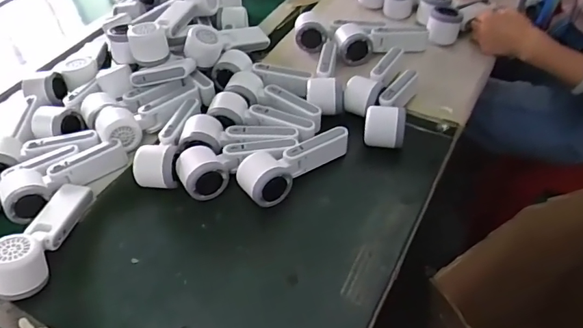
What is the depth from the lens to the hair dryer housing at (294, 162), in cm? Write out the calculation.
Opposite edges: (251, 199), (347, 128)
Physical size across the line of sight ≈ 16.4 cm
Size in the image = sqrt((347 - 251)^2 + (199 - 128)^2) = 119 px
Focal length ≈ 460 px
Distance = focal length * physical size / size in the image = 460 * 16.4 / 119 = 63.4 cm
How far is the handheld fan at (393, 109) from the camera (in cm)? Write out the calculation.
Opposite edges: (407, 70), (387, 148)
Physical size across the line of sight ≈ 12.2 cm
Size in the image = sqrt((407 - 387)^2 + (148 - 70)^2) = 81 px
Distance = focal length * physical size / size in the image = 460 * 12.2 / 81 = 69.3 cm
